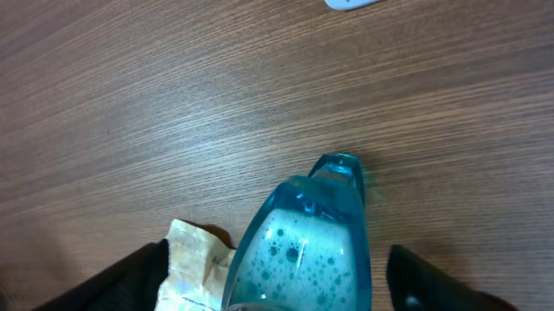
Operator: Range to the spot at (479, 267)?
Robot: ~17 cm
Operator: Please report the distance between the lens and the spot at (293, 13).
Robot: ~19 cm
Operator: Let me know the depth of the spot at (399, 180).
Robot: ~18 cm
Operator: Need to know the nearer one: the spot at (28, 231) or the spot at (408, 26).
Robot: The spot at (408, 26)
Operator: the depth at the spot at (289, 22)?
Robot: ~20 cm
Operator: What's the depth to the spot at (223, 200)?
Robot: ~22 cm
Operator: What's the distance between the spot at (408, 26) and the spot at (293, 13)?
Robot: ~8 cm
